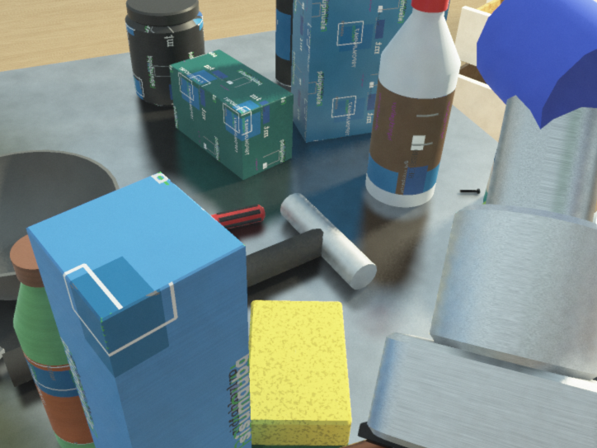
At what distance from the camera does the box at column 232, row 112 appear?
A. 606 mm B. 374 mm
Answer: A
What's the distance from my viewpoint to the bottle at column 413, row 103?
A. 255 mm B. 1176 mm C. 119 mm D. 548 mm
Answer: D
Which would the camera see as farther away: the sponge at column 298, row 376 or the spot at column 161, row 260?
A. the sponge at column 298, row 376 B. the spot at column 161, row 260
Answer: A
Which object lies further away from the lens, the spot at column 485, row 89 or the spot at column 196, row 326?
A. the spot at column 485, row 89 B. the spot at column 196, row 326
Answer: A
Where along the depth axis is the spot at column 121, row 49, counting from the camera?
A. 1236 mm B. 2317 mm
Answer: B
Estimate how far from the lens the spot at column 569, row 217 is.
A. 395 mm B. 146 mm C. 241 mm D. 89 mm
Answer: C
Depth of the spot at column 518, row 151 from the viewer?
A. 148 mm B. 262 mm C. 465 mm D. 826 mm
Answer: B
